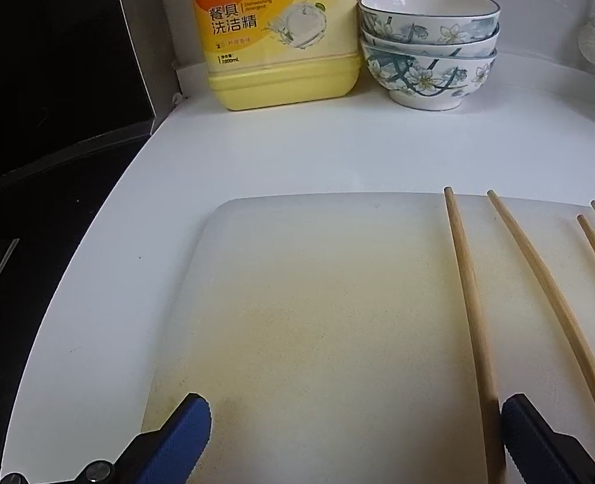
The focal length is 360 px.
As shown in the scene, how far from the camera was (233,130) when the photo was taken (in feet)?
0.967

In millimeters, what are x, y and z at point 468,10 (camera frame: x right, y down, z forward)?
(135, -211, 240)

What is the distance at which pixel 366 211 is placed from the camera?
0.580 feet

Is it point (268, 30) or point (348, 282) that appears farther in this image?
point (268, 30)

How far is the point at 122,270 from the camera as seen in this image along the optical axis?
0.651 ft

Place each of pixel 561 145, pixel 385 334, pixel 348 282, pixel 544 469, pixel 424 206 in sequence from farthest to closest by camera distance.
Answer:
1. pixel 561 145
2. pixel 424 206
3. pixel 348 282
4. pixel 385 334
5. pixel 544 469

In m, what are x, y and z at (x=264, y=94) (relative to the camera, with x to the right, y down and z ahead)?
(-0.033, -0.132, 0.302)

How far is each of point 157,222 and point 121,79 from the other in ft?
0.622

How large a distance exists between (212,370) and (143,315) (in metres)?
0.063

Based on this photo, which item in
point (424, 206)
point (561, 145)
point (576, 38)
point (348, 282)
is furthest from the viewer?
point (576, 38)

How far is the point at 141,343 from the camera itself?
0.159 meters

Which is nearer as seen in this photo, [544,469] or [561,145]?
[544,469]

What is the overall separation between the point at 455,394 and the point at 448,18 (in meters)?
0.235

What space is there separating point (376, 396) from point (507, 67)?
0.370 m

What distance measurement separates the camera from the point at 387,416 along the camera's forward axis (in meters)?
0.106

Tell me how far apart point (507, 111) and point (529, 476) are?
0.310 m

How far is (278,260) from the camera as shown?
0.163 meters

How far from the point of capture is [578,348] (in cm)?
10.3

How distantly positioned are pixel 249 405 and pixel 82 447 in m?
0.092

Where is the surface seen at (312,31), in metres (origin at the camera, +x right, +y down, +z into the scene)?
(0.005, -0.173, 0.258)

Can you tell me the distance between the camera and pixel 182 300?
0.517 ft

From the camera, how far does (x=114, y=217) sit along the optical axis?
0.239 meters

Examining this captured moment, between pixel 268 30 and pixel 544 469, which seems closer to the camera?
pixel 544 469
